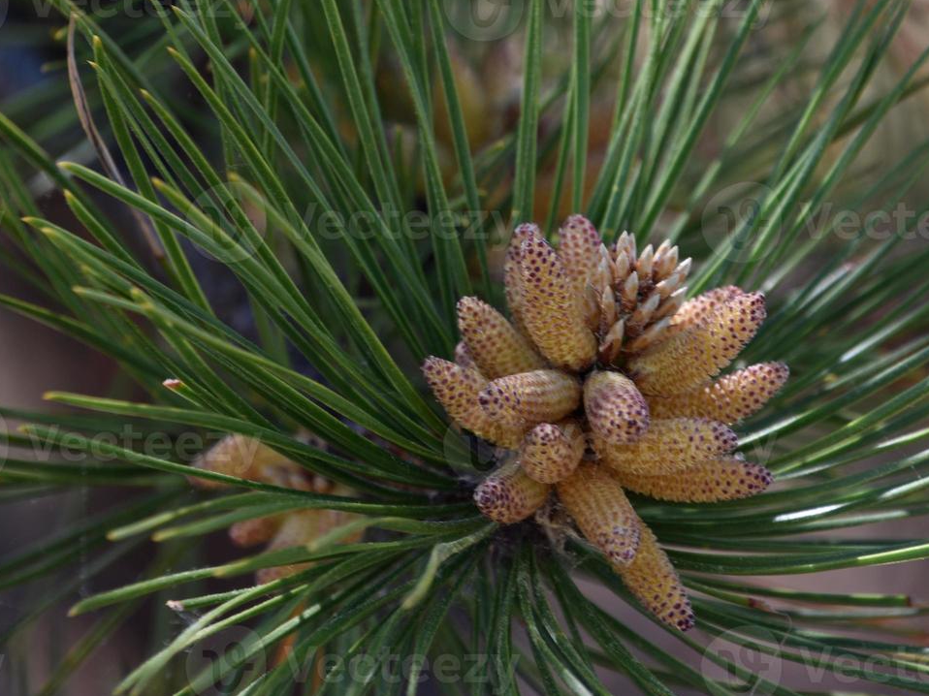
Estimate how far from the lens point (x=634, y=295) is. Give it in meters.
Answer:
0.231
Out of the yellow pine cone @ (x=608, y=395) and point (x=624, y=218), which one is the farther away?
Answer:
point (x=624, y=218)
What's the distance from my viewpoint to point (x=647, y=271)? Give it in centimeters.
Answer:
23.2
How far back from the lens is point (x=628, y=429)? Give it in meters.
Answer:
0.217
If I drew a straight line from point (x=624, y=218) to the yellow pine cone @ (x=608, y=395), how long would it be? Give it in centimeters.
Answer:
4.2
